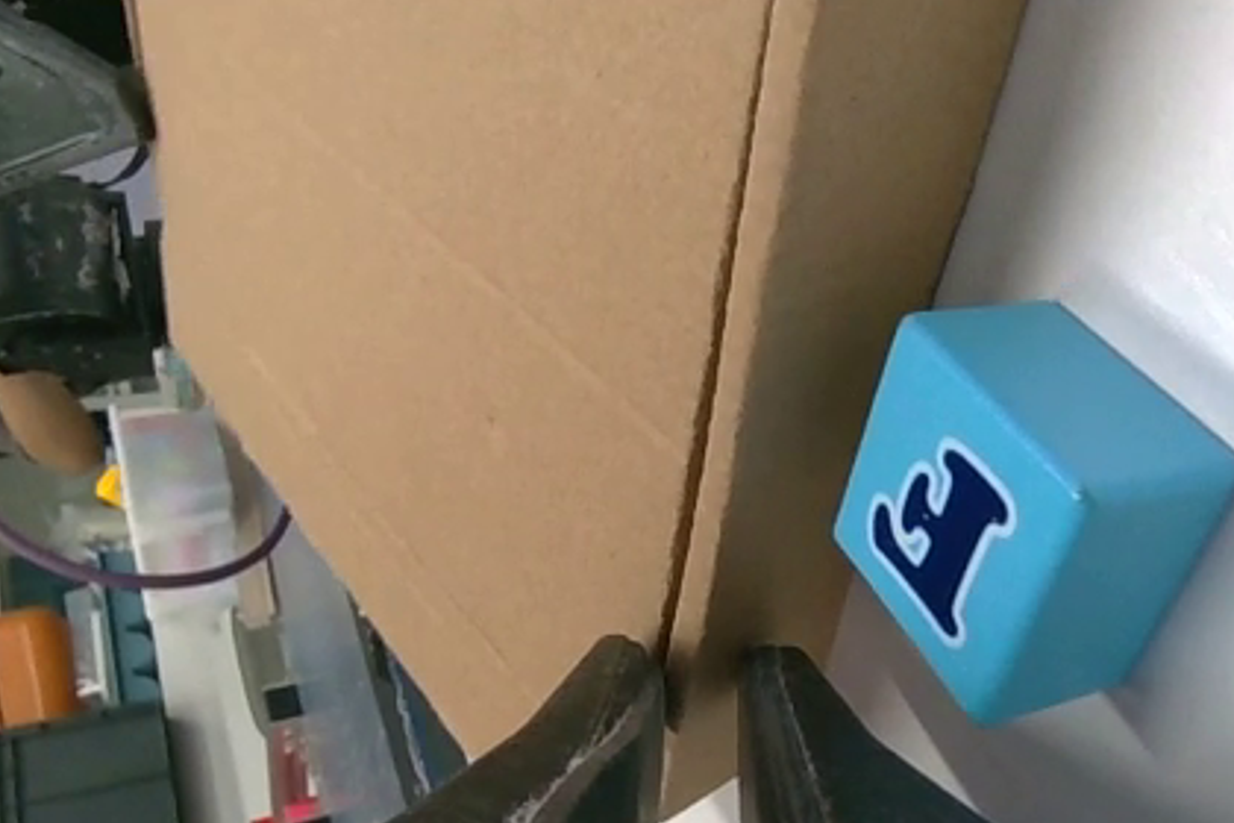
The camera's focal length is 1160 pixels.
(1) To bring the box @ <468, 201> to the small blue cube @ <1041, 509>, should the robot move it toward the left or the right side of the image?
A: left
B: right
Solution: B: right
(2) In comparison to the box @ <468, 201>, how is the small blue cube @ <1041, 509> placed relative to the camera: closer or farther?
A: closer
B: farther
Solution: A: closer
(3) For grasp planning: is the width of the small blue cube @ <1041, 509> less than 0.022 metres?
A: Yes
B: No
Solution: B: No
